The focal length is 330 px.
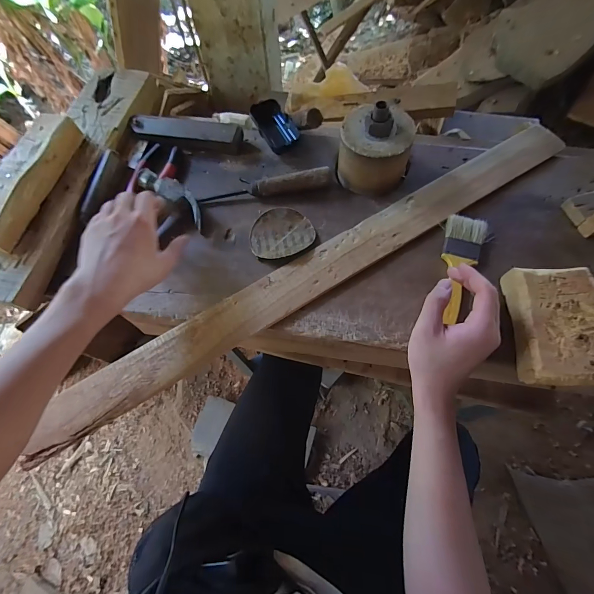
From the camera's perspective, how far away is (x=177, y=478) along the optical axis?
1036 millimetres

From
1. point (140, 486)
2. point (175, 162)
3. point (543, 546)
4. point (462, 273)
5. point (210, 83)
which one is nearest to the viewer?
point (462, 273)

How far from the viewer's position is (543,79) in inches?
51.05

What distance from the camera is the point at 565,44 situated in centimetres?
128.0

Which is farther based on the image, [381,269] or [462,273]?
[381,269]

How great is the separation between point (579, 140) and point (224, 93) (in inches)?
59.98

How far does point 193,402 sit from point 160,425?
0.128 metres

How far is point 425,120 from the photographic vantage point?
0.631 meters

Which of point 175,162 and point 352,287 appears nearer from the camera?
point 352,287

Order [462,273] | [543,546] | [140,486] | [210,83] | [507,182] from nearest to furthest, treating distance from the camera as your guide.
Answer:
[462,273]
[507,182]
[210,83]
[543,546]
[140,486]

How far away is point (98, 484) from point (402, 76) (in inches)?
89.11

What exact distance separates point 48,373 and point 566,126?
1.993 meters

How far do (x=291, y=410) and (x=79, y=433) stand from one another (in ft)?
1.200

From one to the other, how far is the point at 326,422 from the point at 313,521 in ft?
1.648

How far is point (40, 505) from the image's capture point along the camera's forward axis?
107.8cm

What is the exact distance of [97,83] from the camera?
0.575m

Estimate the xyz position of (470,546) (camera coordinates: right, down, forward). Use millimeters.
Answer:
(181, 260, 340)

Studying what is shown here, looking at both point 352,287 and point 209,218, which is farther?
point 209,218

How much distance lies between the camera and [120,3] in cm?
67.5

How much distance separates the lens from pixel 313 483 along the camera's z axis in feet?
3.244

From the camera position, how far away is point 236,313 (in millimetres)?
416

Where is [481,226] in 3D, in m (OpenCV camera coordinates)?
(0.249, -0.095, 0.440)

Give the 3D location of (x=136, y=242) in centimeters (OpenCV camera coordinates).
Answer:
(-17.6, -6.0, 35.9)
